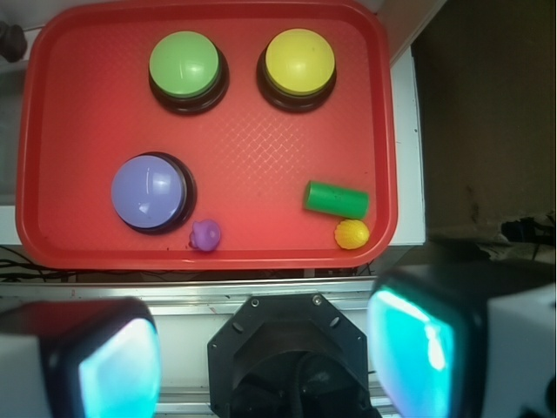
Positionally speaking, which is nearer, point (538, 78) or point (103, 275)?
point (538, 78)

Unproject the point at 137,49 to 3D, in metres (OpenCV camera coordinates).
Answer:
(-0.151, -0.194, 0.327)

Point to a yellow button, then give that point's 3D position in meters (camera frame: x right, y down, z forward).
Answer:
(298, 62), at (0.036, -0.158, 0.296)

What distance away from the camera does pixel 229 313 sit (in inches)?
11.68

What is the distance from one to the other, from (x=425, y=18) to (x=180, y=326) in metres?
0.389

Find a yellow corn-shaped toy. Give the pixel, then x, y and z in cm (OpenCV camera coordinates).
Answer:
[352, 234], at (8.9, 2.2, 28.9)

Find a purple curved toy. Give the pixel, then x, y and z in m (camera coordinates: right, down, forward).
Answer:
(205, 234), at (-0.060, 0.022, 0.292)

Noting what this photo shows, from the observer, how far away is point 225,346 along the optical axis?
0.868 ft

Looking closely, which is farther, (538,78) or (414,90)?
(414,90)

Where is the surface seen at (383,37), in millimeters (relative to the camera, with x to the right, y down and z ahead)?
(137, -202, 317)

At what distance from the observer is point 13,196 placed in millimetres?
311

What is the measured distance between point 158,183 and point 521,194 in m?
0.364

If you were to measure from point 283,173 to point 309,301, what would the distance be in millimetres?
137

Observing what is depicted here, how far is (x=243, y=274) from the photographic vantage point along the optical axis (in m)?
0.306

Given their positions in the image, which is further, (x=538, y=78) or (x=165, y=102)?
(x=165, y=102)

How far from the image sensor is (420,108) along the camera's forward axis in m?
0.326

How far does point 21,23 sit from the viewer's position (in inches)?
12.51

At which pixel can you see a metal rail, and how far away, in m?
[217,292], 0.298 m

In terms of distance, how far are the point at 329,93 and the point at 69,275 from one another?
354mm

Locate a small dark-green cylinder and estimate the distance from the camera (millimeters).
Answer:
(336,199), 293 millimeters

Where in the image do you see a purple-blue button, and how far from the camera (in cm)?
(150, 190), 28.4 cm

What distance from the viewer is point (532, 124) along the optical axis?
0.238 m

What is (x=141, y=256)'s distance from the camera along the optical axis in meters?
0.303
